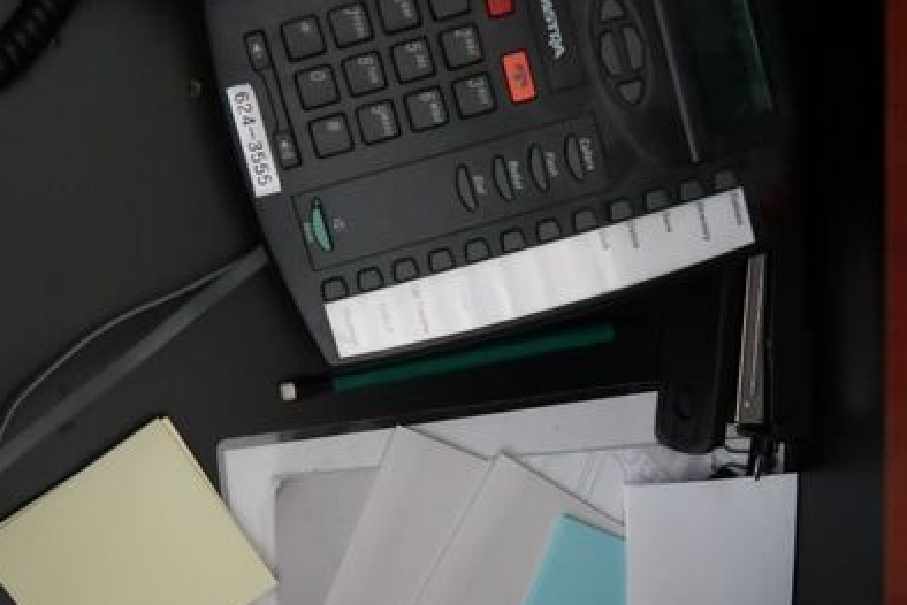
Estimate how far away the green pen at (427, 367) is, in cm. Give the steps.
Opposite edges: (278, 392), (616, 328)
Actual size across the view ≈ 17.6 cm
Apparent size = sqrt((616 - 278)^2 + (392 - 328)^2) = 344 px
Focal length ≈ 1290 px
Depth = focal length * actual size / apparent size = 1290 * 17.6 / 344 = 66.0 cm
